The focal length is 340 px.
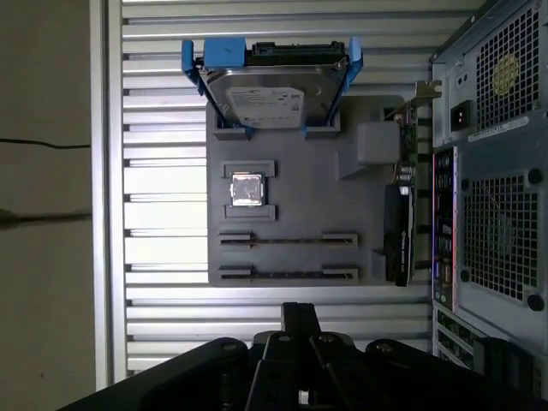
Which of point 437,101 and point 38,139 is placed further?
point 38,139

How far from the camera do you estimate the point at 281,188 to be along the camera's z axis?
0.366 meters

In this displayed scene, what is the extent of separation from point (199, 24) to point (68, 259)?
1.104 meters

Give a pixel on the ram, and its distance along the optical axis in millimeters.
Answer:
[286,240], 365 millimeters

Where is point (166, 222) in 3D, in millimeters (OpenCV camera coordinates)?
(-120, 15, 377)

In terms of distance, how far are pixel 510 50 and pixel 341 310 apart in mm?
283

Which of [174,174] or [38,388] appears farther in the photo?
[38,388]

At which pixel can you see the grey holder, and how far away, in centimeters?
[343, 201], 36.5 centimeters

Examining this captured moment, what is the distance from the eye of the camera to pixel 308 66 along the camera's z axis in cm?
22.1

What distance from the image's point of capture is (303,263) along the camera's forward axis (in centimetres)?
36.6

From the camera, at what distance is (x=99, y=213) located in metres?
0.377

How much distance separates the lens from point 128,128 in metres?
0.379

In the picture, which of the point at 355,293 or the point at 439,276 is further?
the point at 355,293

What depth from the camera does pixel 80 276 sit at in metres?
1.186

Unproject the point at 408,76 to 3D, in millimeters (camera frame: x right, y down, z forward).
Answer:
(148, -146, 370)

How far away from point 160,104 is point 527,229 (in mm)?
359

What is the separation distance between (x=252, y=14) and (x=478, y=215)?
1.016 ft

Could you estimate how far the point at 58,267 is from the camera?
1.189 metres

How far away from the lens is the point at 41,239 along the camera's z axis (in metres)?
1.190
